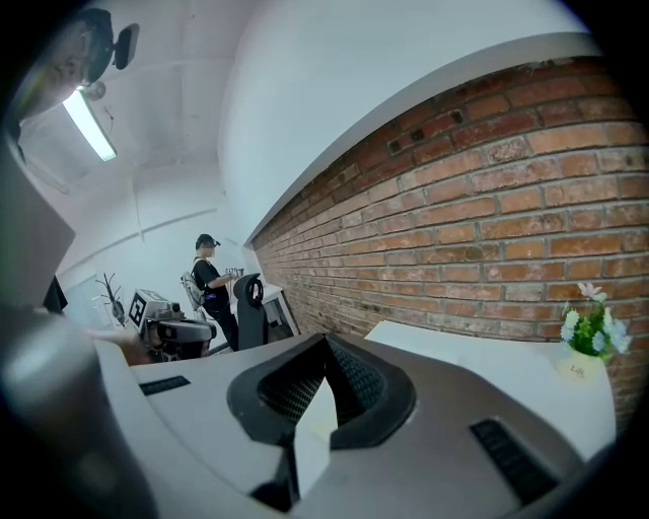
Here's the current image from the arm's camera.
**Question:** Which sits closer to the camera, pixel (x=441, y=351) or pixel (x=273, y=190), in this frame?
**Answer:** Pixel (x=441, y=351)

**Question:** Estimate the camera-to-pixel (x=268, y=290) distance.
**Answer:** 1838 millimeters

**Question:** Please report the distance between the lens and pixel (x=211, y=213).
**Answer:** 2038 millimeters

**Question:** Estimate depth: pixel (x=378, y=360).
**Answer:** 65 millimeters

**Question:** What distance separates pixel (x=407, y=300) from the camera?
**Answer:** 537 millimeters

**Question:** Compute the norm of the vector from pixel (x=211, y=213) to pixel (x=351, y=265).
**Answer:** 2449 millimeters

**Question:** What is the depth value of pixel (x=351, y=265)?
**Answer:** 718 millimeters

